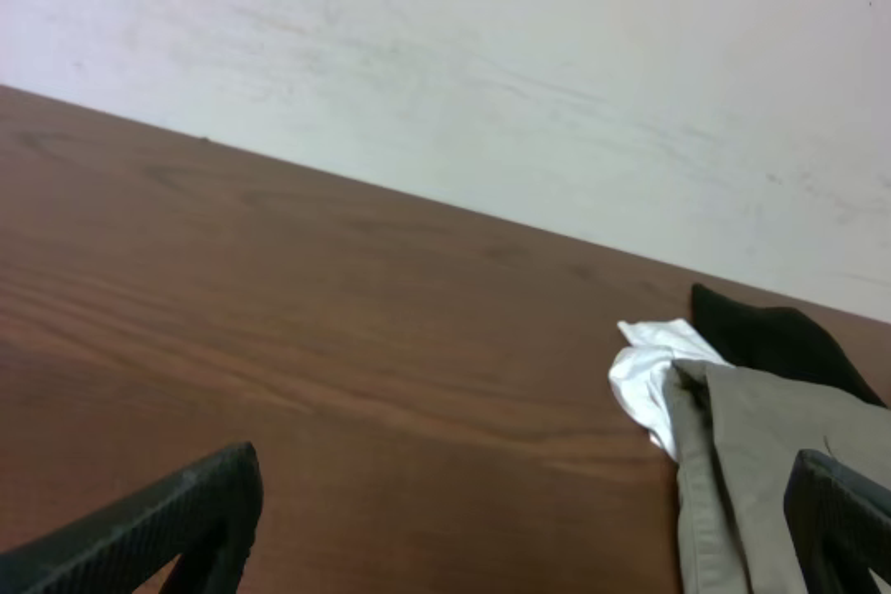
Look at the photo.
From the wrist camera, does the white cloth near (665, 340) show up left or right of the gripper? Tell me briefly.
Right!
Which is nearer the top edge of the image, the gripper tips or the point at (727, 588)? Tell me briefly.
The gripper tips are nearer the top of the image than the point at (727, 588).
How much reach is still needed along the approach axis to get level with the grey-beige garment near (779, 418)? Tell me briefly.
19.7 cm from the fingertips.
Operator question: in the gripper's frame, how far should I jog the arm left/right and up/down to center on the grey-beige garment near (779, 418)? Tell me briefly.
Move 15.7 cm to the right and 13.5 cm down.
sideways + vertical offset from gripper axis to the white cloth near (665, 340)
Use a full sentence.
Move the gripper 12.2 cm to the right and 15.9 cm down.
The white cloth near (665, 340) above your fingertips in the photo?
Yes.
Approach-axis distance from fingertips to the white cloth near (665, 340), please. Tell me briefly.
Around 33.7 cm forward.
